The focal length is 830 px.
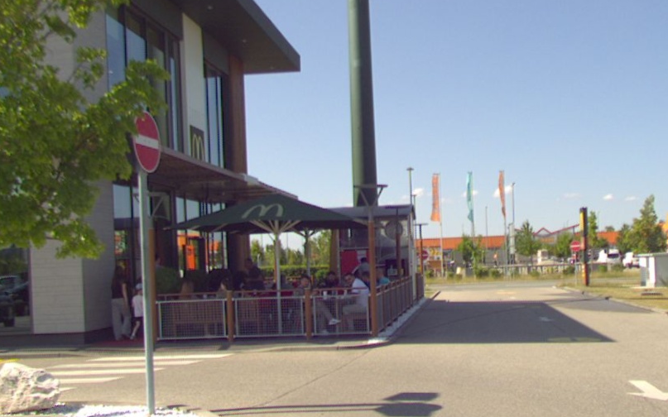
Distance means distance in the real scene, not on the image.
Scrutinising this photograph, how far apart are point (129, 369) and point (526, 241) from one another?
6714 cm

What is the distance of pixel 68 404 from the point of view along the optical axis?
9.36 metres

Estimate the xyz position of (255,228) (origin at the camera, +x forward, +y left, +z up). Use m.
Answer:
(19.66, 1.85, -0.48)

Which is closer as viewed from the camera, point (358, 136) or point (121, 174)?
point (121, 174)

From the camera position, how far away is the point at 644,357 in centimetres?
1249

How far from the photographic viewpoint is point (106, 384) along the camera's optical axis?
38.2 ft

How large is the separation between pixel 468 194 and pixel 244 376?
6558 centimetres

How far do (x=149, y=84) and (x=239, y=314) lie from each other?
1147cm

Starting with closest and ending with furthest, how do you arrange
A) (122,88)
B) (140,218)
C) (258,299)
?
(122,88) < (140,218) < (258,299)

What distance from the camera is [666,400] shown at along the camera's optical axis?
8382mm

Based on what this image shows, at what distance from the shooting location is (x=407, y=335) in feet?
58.4

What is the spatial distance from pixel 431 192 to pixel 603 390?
67.0m

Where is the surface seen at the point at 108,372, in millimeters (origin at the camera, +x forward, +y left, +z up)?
(13200, 3596, -2549)

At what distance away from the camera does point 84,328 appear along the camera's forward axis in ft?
56.1

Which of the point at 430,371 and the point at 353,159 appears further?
the point at 353,159

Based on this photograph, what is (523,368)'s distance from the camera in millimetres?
11376

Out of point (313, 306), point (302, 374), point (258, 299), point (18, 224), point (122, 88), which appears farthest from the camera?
point (258, 299)

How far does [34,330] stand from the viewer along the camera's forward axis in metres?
17.1

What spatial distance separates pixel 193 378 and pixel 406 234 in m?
16.6

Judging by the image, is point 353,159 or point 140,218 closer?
point 140,218

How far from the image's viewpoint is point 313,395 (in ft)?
30.6

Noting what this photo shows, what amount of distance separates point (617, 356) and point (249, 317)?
23.8ft

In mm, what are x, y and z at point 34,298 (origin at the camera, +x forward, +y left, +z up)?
(17195, 6142, -1815)
